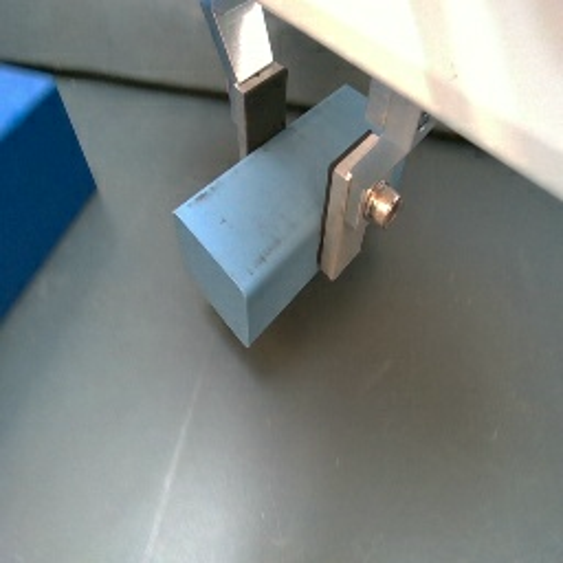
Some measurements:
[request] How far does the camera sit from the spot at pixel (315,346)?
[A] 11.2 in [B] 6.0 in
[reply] B
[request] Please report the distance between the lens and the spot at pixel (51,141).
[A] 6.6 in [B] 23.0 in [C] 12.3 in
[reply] A
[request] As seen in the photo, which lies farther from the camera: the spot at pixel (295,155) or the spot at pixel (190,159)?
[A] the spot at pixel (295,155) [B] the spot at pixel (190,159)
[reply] B
